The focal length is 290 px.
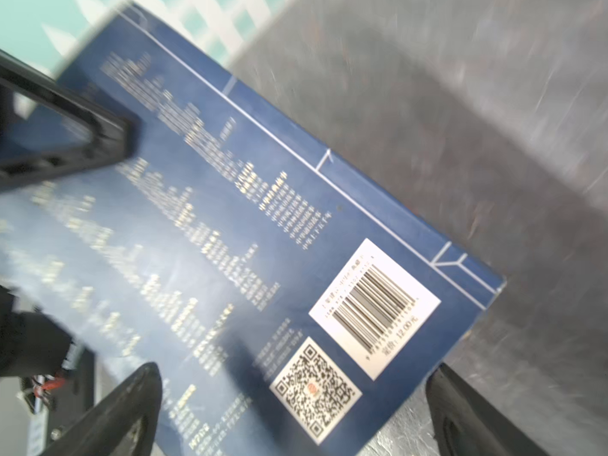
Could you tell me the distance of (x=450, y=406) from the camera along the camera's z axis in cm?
8.3

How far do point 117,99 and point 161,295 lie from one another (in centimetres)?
8.6

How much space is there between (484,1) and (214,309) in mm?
317

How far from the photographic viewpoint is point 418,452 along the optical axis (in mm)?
172

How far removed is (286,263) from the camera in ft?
0.351

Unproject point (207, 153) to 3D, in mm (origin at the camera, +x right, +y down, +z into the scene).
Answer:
(-41, -29, 119)

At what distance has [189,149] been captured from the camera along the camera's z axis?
0.121 meters

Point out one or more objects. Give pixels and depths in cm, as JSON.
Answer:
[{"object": "book", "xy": [247, 240], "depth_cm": 11.1}]

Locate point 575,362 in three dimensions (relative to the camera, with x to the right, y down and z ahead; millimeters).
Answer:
(140, 65, 155)

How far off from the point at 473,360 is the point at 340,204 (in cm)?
13.7

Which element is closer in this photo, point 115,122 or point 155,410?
point 155,410

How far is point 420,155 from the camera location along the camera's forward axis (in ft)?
0.760

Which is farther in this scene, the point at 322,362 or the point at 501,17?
the point at 501,17

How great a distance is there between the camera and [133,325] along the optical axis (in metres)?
0.116

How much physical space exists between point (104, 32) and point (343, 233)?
14.3cm

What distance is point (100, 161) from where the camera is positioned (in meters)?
0.125

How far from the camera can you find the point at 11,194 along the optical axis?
0.127 metres
